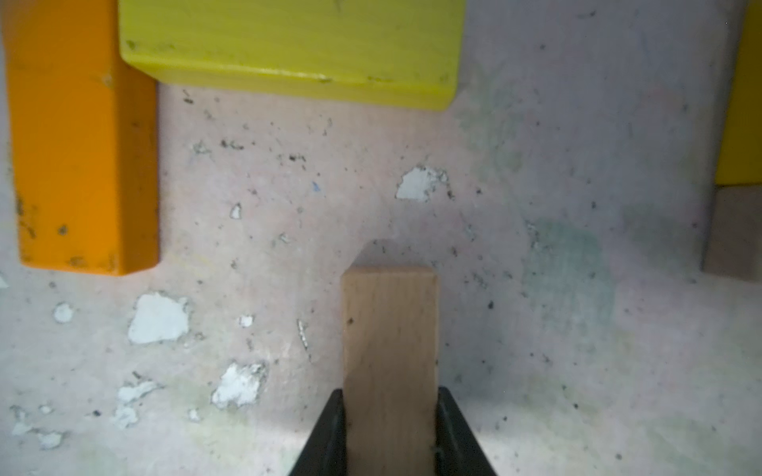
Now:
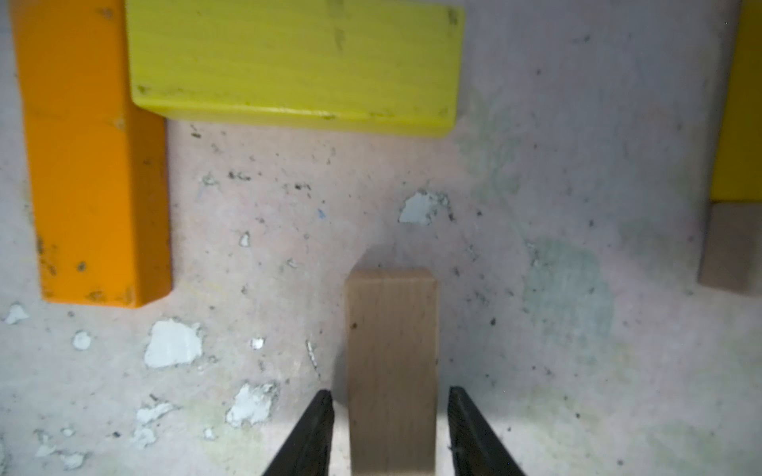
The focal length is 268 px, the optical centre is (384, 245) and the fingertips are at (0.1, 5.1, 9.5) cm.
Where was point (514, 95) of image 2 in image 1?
[518, 70]
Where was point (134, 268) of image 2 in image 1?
[118, 235]
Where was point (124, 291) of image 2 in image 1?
[106, 257]
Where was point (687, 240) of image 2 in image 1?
[691, 226]
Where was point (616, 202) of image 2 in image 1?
[620, 183]
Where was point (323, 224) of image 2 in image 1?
[318, 198]
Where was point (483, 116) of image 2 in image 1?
[484, 91]
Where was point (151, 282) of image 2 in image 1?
[137, 251]
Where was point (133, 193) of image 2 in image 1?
[120, 153]
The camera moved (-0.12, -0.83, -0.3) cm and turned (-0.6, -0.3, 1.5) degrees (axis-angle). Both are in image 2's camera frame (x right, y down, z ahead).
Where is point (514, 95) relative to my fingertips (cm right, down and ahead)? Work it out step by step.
Match in image 1: (518, 70)
Lens distortion: small
Without the rotation = (518, 70) rotated by (0.6, 0.3, -1.5) degrees = (516, 62)
Parallax in y = 62 - 95 = -33 px
Pixels from centre = 62 - 245 = -183 px
Depth = (focal length · move down - pixels from centre · move ahead) / parallax = (268 · (-0.83) - (-183) · (-0.3)) / (-33) = (-222.44 - 54.9) / (-33) = -277.34 / (-33) = 8.4 cm
Right of the camera ≈ 4.1 cm
Down from the camera ≈ -4.4 cm
From the fingertips = (right, down, depth) - fingertips = (4.1, -4.4, 8.4) - (0.1, 5.1, 9.5) = (4.0, -9.5, -1.1) cm
If I closed now, would that point be between the fingertips? no
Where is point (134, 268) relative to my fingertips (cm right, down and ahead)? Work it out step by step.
Match in image 1: (118, 235)
Lens distortion: small
Without the rotation = (118, 235) rotated by (0.6, 0.3, -1.5) degrees = (120, 239)
Parallax in y = 239 - 268 = -29 px
Pixels from centre = 239 - 245 = -6 px
Depth = (focal length · move down - pixels from centre · move ahead) / parallax = (268 · (-0.83) - (-6) · (-0.3)) / (-29) = (-222.44 - 1.8) / (-29) = -224.24 / (-29) = 7.7 cm
Right of the camera = (x - centre x) · depth / focal length = (134 - 384) · 7.7 / 268 = -7.2 cm
Down from the camera = (y - centre y) · depth / focal length = (268 - 245) · 7.7 / 268 = 0.7 cm
From the fingertips = (right, down, depth) - fingertips = (-7.2, 0.7, 7.7) - (0.1, 5.1, 9.5) = (-7.3, -4.4, -1.8) cm
If I closed now, would that point be between the fingertips? no
